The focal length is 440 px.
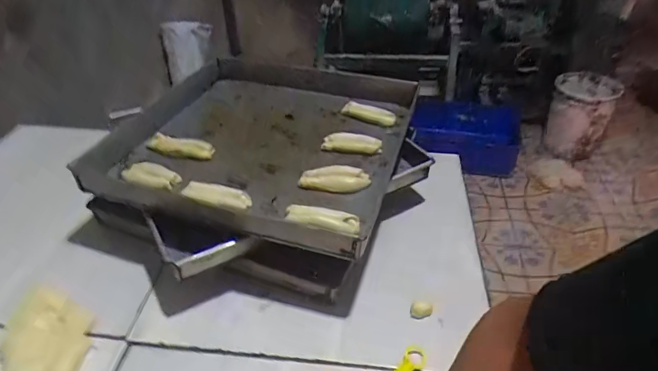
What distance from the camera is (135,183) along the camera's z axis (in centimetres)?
67.0

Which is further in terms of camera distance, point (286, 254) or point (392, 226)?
point (392, 226)

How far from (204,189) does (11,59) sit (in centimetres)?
66.0

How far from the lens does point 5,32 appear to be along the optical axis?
0.93 metres

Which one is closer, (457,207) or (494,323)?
(494,323)

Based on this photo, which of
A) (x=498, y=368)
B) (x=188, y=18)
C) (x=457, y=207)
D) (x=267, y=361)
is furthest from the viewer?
(x=457, y=207)

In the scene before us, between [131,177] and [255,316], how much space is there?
11.28 inches

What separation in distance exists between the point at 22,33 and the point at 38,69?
8.0 cm

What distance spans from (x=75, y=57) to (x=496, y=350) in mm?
975

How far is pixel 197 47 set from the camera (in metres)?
0.81

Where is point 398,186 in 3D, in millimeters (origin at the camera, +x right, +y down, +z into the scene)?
(118, 2, 745)

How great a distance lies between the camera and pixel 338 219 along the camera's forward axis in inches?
23.71

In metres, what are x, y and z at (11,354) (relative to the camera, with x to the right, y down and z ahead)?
(-0.407, 0.217, 0.562)

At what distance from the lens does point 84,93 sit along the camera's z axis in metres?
0.99

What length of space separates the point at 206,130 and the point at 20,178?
0.34m

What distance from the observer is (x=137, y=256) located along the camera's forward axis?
0.69 meters

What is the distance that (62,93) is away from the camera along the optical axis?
100.8 cm

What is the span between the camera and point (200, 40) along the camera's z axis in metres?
0.79

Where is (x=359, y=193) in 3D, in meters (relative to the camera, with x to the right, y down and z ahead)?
(0.049, 0.013, 0.686)

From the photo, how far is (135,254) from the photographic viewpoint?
2.248 ft

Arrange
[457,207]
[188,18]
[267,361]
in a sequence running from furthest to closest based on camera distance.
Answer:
[457,207]
[188,18]
[267,361]

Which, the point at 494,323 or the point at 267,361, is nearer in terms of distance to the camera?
the point at 494,323

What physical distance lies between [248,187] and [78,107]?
1.772ft
